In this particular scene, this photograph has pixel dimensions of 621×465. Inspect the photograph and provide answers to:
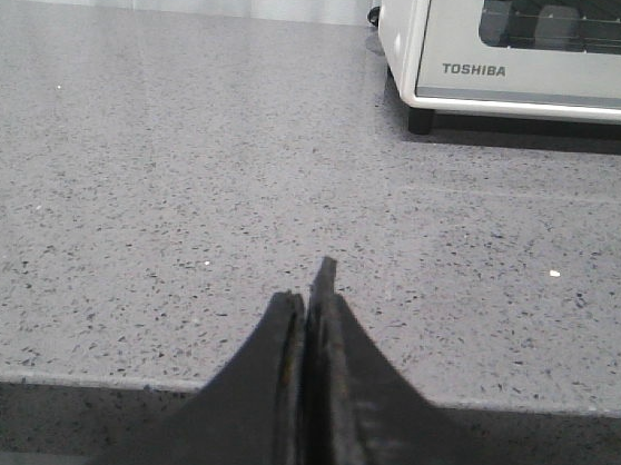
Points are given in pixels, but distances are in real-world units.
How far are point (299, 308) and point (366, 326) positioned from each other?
0.10 metres

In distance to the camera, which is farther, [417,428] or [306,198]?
[306,198]

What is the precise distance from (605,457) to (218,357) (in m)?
0.14

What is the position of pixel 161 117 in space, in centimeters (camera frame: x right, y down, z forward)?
(-10.8, -8.3, 39.3)

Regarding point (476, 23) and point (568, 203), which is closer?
point (568, 203)

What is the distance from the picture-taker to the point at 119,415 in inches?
7.55

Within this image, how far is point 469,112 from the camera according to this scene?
34.9cm

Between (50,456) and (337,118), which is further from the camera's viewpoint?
(337,118)

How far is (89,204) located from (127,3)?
53.2 cm

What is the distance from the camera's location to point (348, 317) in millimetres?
106

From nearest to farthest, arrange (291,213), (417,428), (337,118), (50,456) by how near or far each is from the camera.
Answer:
(417,428) → (50,456) → (291,213) → (337,118)

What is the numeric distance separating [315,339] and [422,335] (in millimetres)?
115

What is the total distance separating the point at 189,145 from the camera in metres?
0.35

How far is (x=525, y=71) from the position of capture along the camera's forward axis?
0.35m

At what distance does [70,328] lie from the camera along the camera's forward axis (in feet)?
0.68

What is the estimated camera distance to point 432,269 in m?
0.25

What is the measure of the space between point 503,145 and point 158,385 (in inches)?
11.55

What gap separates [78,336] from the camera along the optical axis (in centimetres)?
20.3

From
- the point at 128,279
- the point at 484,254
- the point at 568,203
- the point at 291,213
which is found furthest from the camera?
the point at 568,203

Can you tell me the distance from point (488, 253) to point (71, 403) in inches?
7.45

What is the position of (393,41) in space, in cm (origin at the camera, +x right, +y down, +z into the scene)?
(6.4, -14.8, 41.8)

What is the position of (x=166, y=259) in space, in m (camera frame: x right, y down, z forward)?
(-0.064, 0.012, 0.246)

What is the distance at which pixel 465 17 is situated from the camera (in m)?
0.34
